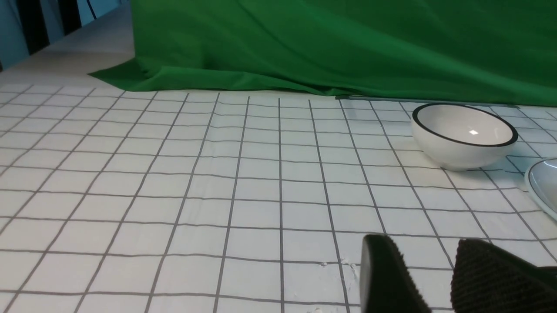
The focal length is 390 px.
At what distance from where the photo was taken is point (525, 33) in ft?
1.930

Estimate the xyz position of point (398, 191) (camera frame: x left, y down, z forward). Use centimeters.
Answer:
(-12.5, 3.1, 41.4)

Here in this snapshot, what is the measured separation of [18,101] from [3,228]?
0.954ft

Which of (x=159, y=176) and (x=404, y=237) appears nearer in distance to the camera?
(x=404, y=237)

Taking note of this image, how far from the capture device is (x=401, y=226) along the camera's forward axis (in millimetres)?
364

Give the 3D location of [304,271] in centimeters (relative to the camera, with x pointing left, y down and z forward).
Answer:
(-2.0, 8.7, 31.0)

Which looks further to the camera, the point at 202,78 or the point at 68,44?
the point at 68,44

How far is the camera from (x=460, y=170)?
44.4 cm

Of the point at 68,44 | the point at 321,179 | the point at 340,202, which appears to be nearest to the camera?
the point at 340,202

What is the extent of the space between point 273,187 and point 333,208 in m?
0.067

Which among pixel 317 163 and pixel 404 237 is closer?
pixel 404 237

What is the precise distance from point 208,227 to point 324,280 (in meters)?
0.112

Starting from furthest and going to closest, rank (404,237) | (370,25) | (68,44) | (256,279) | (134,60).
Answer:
(68,44) > (134,60) > (370,25) > (404,237) > (256,279)

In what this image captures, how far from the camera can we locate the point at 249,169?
432 mm

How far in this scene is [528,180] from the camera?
1.353 feet

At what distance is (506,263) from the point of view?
0.323ft

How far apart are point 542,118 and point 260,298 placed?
0.549 m

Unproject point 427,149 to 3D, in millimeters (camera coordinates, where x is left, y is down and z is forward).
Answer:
(-164, -13, 439)

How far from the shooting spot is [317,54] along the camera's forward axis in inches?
24.12

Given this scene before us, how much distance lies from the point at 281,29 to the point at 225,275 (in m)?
0.414

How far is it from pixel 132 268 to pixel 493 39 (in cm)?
58.8

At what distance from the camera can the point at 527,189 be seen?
0.428 m

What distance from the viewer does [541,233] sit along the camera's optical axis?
0.367m
